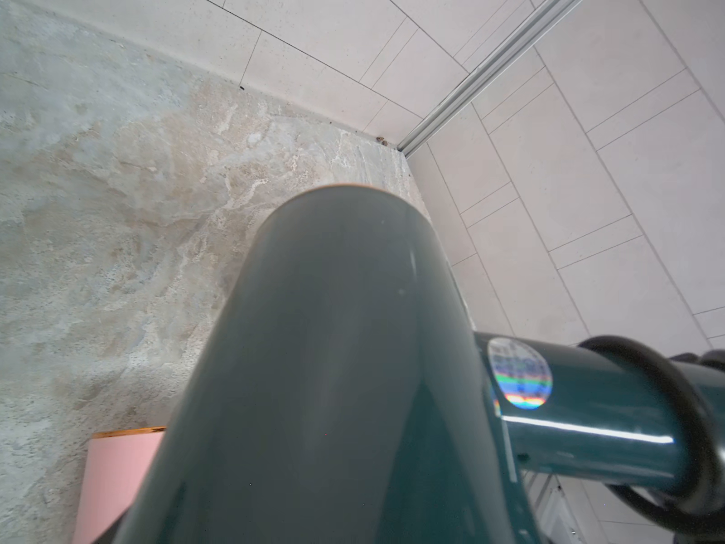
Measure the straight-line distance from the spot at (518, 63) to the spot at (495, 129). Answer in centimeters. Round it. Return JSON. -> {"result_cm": 12}
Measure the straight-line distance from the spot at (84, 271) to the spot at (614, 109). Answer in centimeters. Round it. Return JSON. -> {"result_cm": 82}
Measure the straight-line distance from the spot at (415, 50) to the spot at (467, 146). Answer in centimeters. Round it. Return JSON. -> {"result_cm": 25}
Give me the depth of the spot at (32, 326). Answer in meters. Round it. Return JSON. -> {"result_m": 0.20}
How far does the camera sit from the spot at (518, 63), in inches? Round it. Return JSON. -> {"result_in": 27}
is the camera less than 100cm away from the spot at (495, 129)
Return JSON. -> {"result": true}
